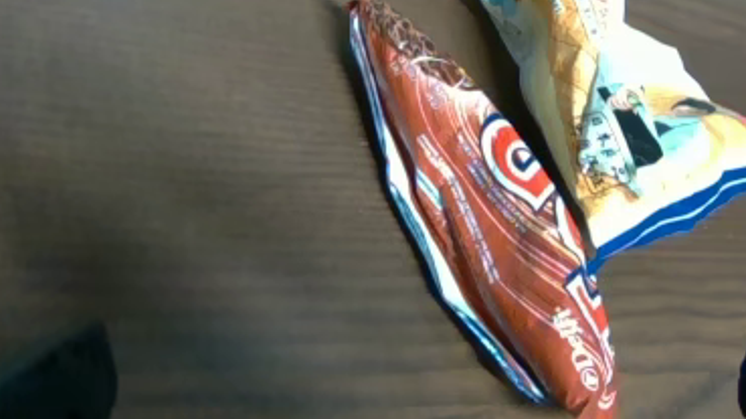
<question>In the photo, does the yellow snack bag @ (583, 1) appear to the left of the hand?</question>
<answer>Nope</answer>
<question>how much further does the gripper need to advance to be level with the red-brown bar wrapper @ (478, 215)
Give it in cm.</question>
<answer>Approx. 11.0 centimeters.</answer>
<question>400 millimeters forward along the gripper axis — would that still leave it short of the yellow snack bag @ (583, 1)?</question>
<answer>Nope</answer>
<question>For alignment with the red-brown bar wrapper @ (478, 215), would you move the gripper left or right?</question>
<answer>Right!</answer>
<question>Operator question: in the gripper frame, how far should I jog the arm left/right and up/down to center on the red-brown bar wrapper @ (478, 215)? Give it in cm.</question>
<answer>Right 1.8 centimeters, down 5.0 centimeters.</answer>
